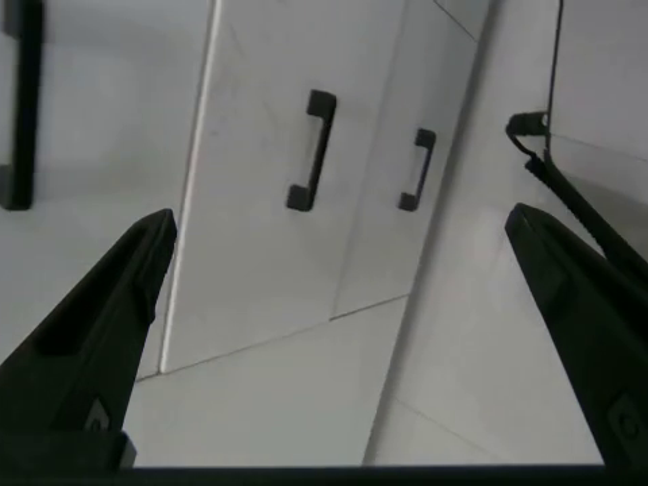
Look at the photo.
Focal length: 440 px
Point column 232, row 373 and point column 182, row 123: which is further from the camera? Point column 232, row 373.
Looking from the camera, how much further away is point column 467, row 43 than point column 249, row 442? 8.1 cm.
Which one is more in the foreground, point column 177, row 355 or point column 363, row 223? Point column 177, row 355.
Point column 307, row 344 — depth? 45.9 cm.
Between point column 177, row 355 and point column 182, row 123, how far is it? 17.3 cm.
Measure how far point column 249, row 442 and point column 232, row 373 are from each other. 10.0 cm.
